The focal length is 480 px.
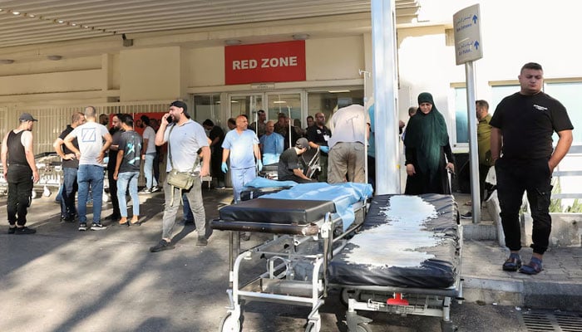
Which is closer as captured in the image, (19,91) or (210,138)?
(210,138)

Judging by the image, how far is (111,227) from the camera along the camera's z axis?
8.11 meters

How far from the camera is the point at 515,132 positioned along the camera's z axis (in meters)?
4.77

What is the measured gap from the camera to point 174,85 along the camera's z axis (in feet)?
42.2

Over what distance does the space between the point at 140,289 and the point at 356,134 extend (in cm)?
371

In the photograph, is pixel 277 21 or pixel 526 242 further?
pixel 277 21

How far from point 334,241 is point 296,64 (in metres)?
9.19

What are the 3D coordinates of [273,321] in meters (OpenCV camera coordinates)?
(-0.15, 1.35, 4.13)

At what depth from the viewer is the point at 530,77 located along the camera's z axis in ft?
15.4

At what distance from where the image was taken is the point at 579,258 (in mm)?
5441

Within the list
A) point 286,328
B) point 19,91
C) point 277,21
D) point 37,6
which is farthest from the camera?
point 19,91

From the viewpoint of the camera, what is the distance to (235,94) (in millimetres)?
13078

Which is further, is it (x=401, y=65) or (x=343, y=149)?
(x=401, y=65)

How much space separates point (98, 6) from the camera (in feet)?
32.2

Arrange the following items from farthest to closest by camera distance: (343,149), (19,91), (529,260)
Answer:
(19,91)
(343,149)
(529,260)

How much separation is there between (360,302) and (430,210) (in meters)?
1.36

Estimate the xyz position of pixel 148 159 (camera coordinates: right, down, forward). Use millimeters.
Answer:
(-3602, -158, 12047)

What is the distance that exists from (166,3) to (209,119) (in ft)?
13.1

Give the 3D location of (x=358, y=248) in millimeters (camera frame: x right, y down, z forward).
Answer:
(490, 598, 3449)

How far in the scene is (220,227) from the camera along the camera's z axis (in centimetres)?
351

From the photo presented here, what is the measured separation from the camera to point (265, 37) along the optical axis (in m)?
12.1

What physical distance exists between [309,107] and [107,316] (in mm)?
8935

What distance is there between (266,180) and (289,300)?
2337 mm
